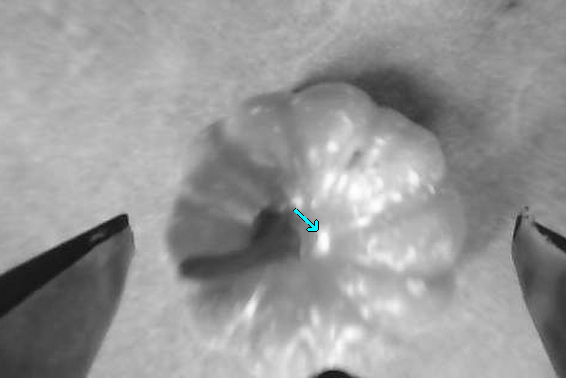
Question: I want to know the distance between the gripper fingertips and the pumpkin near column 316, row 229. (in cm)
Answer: 0.4 centimeters

